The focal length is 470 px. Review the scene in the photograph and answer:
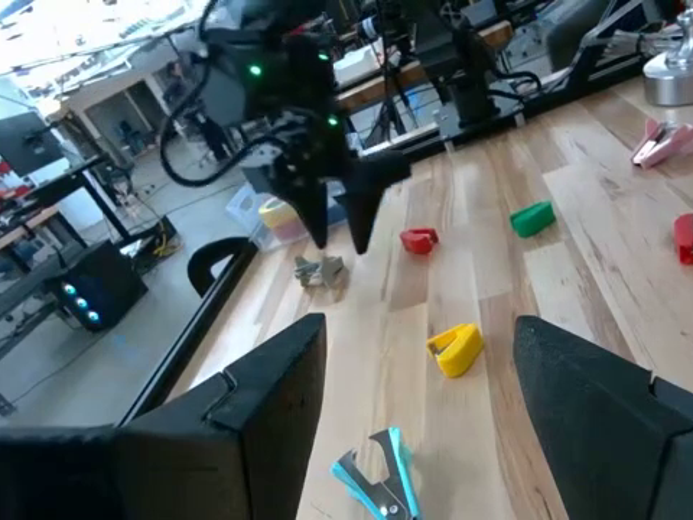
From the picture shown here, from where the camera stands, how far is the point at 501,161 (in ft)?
1.94

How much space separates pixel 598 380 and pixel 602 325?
0.849 ft

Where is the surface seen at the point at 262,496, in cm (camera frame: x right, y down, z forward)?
(-1.2, 3.3, 6.6)

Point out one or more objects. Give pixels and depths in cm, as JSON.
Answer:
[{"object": "red stapler", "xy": [417, 240], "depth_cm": 48.1}]

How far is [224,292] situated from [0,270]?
386.8cm

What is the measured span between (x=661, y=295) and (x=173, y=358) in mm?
453

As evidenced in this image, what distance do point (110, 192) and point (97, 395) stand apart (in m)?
2.52

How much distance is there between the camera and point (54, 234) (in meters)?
3.73

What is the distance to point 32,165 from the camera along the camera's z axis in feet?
12.18

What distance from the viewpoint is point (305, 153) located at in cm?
43.1

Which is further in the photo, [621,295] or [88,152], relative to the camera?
[88,152]

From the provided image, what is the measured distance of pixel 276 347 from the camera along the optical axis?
87 millimetres

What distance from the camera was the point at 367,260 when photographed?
1.742 feet

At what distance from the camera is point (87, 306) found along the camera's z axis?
10.942ft

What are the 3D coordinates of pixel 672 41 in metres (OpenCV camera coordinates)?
(0.408, -0.275, 0.552)

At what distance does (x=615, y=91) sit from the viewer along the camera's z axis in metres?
0.61

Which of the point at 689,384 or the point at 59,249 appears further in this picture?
the point at 59,249

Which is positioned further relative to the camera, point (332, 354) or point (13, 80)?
point (13, 80)
